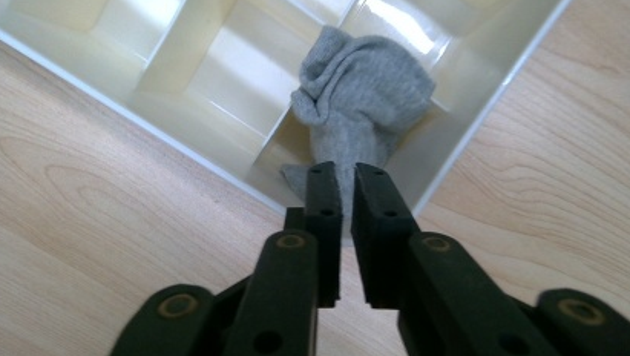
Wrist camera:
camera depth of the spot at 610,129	19 centimetres.
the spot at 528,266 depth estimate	20 centimetres.
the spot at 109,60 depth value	16 centimetres.
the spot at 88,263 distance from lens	20 centimetres.
